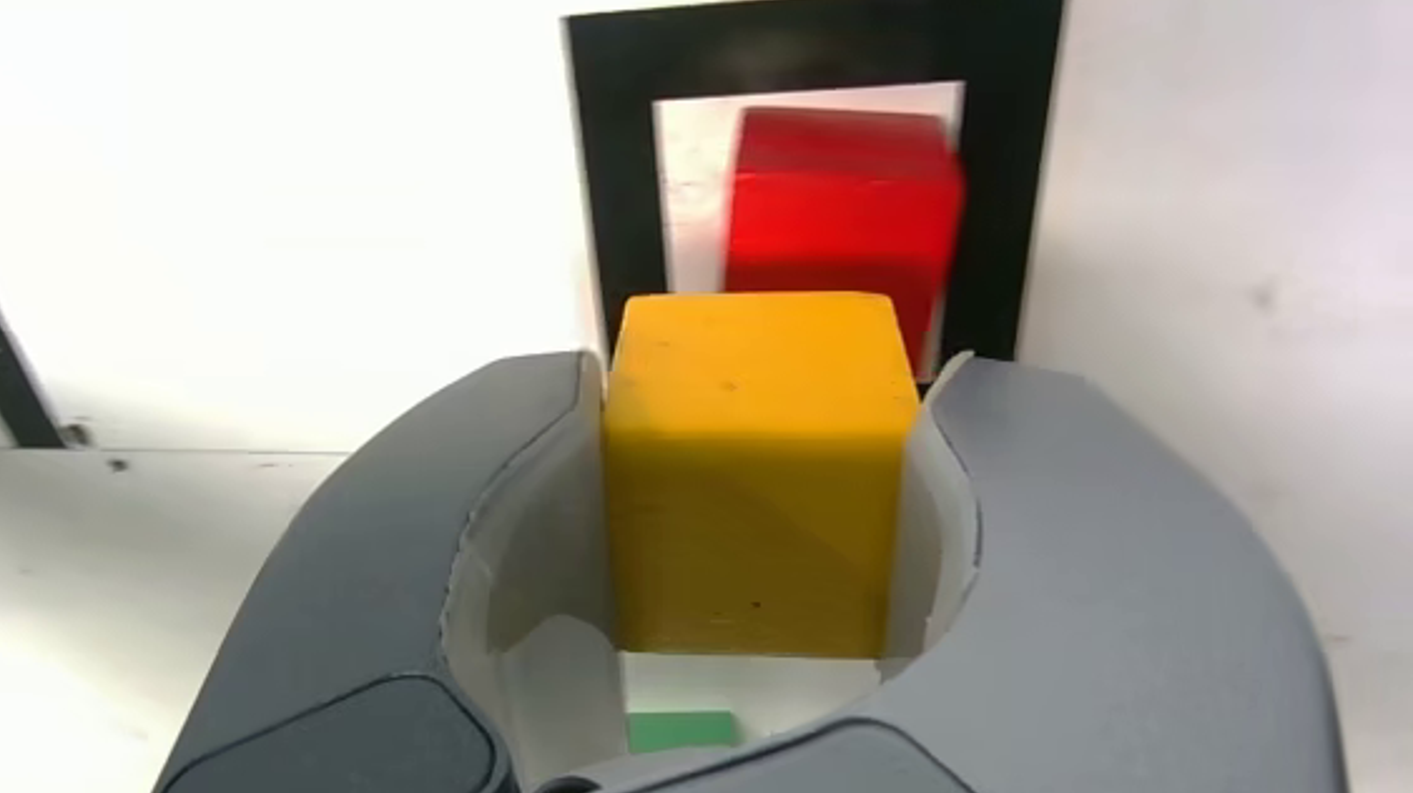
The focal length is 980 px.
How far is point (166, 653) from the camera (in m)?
0.346
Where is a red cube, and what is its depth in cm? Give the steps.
Position in the image: (847, 199)
Edges: (732, 214), (952, 249)
Size in the image = sqrt((952 - 732)^2 + (249 - 214)^2) = 223 px
True size ≈ 3.9 cm
Distance from the camera = focal length * true size / size in the image = 980 * 3.9 / 223 = 17.1 cm
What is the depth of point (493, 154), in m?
0.219
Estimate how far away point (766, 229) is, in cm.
17.5
